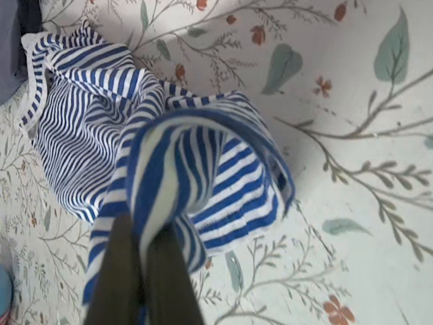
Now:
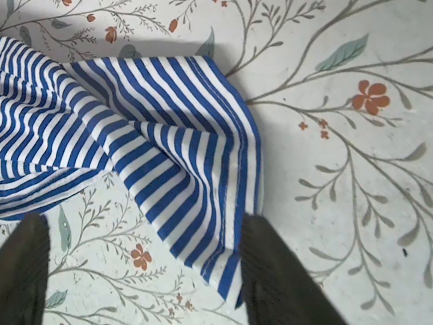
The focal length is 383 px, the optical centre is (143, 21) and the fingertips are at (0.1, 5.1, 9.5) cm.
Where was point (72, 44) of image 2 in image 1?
[213, 52]
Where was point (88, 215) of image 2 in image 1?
[259, 251]
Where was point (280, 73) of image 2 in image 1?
out of view
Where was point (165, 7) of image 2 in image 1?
out of view
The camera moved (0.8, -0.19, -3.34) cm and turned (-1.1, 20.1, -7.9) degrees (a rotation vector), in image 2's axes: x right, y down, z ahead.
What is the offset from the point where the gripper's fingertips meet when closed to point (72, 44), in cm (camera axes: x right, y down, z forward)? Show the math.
Same point in image 1: (213, 52)
Lens distortion: small
Without the rotation = (213, 52) rotated by (1.1, -20.1, 7.9) degrees = (73, 45)
Disparity in x = 73 − 72 = 1 px, too small to triangulate
Estimated depth ≈ 30.6 cm
Right of the camera = (x − centre x) × depth / focal length = (72 − 143) × 30.6 / 383 = -5.7 cm
Down from the camera = (y − centre y) × depth / focal length = (44 − 21) × 30.6 / 383 = 1.8 cm
Offset = (right, down, depth) − fingertips = (-5.7, 1.8, 30.6) − (0.1, 5.1, 9.5) = (-5.8, -3.3, 21.1) cm
Is that point where the fingertips would close? no
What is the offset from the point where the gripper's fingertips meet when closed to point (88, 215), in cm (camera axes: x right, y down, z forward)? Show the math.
Same point in image 1: (259, 251)
Lens distortion: small
Without the rotation = (259, 251) rotated by (1.1, -20.1, 7.9) degrees = (91, 239)
Disparity in y = 239 − 215 = 24 px
Pixels from centre = 239 − 21 = 218 px
Depth = (focal length × move down − pixels from centre × move ahead) / disparity = (383 × (-0.19) − 218 × (-3.34)) / 24 = (-72.77 − (-728.12)) / 24 = 655.35 / 24 = 27.3 cm
Right of the camera ≈ -3.9 cm
Down from the camera ≈ 12.9 cm
Offset = (right, down, depth) − fingertips = (-3.9, 12.9, 27.3) − (0.1, 5.1, 9.5) = (-4.0, 7.8, 17.8) cm
Is that point where the fingertips would close? no
